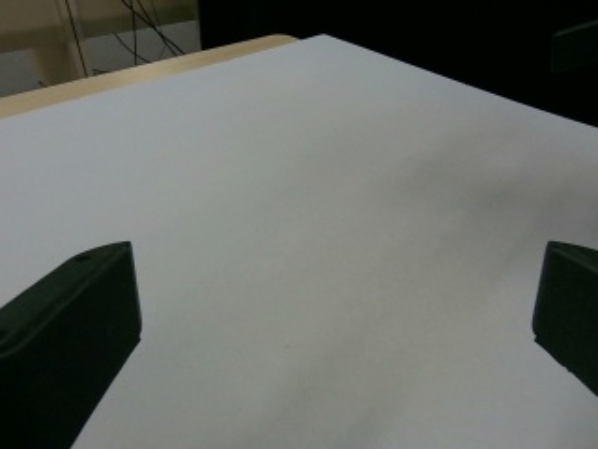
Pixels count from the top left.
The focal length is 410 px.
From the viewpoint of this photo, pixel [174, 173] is 34 cm away.
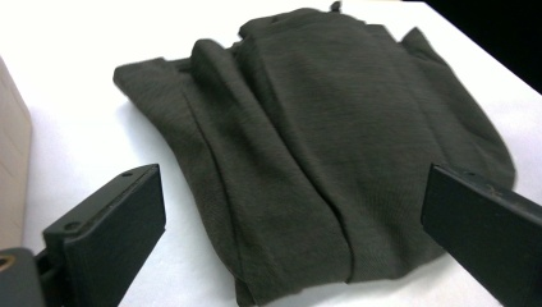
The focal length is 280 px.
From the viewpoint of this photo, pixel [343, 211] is 16 cm away.
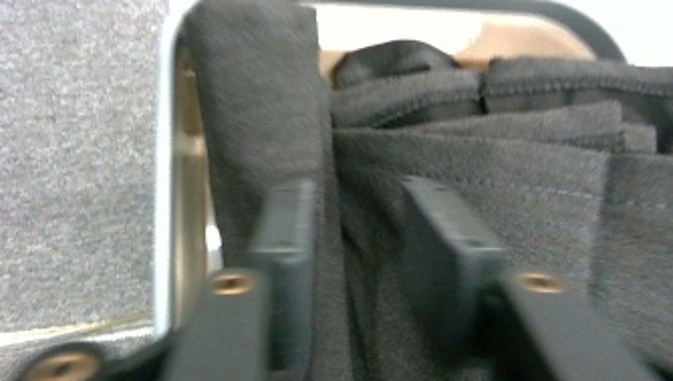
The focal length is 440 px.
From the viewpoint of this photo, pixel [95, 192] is 82 cm away.
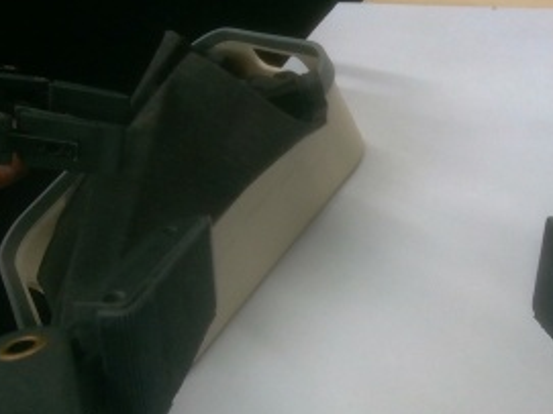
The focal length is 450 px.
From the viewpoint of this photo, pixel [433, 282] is 26 cm away.
